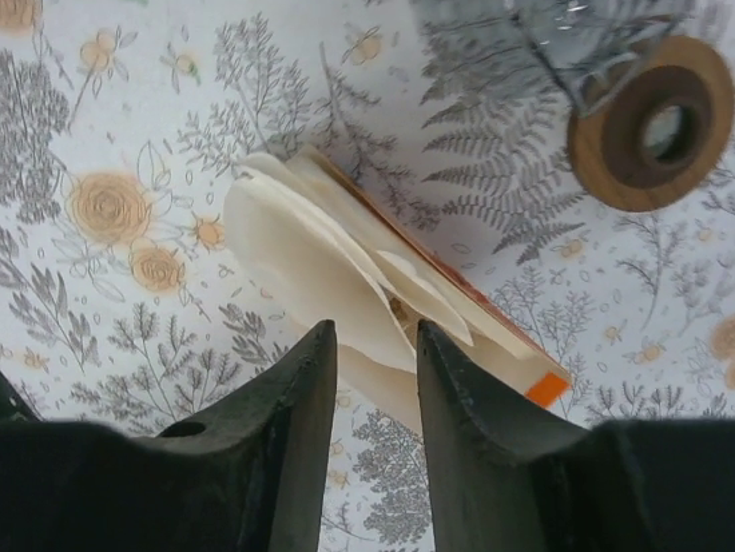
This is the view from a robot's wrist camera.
Between the point at (62, 64) and the point at (577, 368), the one lying at greater depth is the point at (577, 368).
Between the point at (154, 328) and the point at (155, 19), the one lying at greater depth is the point at (154, 328).
Between the point at (412, 492) and the point at (690, 48), the one lying at greater depth is the point at (412, 492).
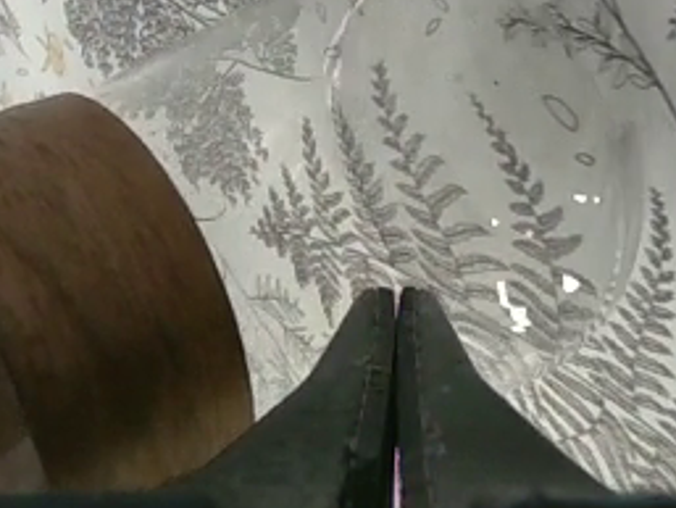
Between the point at (269, 93) and the point at (437, 404), the one lying at greater depth is the point at (269, 93).
Between the point at (11, 225) and the point at (40, 22), the one lying at greater depth is the point at (40, 22).
Between the point at (338, 461) and the point at (61, 425), the one lying at greater depth is the point at (61, 425).
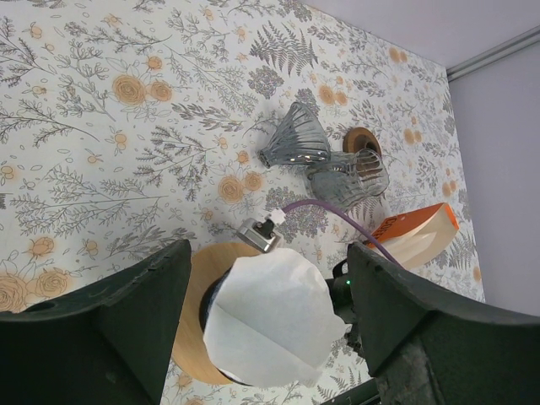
Between the point at (364, 40) and the point at (431, 254), the one lying at greater depth is the point at (364, 40).
Between the point at (176, 262) and the point at (301, 292), the one lying at greater depth is the point at (301, 292).
Between the point at (294, 196) and the point at (489, 29), the one lying at greater depth is the point at (489, 29).
